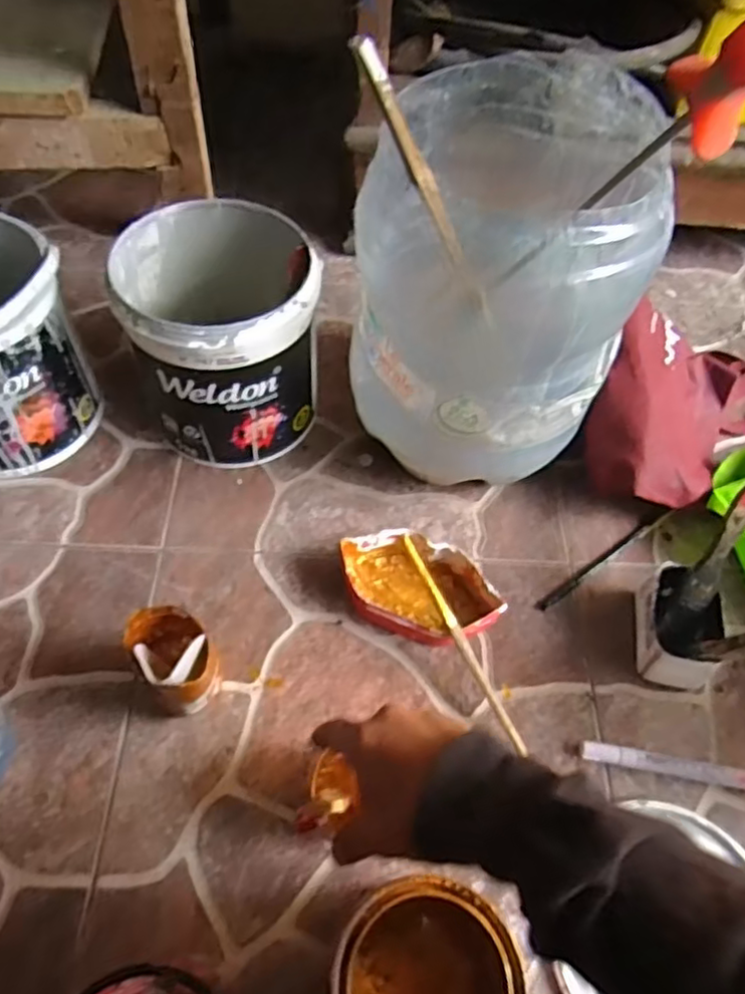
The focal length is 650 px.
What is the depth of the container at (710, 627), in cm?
57.8
